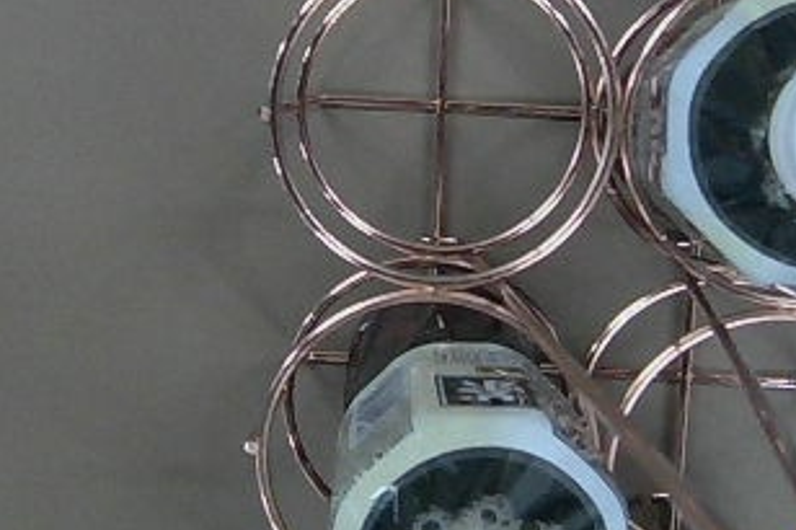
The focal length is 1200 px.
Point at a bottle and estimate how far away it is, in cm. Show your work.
Position in the image: (476, 513)
Edges: (332, 523), (624, 523)
Apparent size = 624 - 332 = 292 px
Real size ≈ 6.1 cm
Distance = focal length · real size / apparent size = 1200 · 6.1 / 292 = 25.1 cm
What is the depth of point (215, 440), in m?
0.42
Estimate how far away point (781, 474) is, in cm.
41.5
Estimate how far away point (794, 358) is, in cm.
41.1
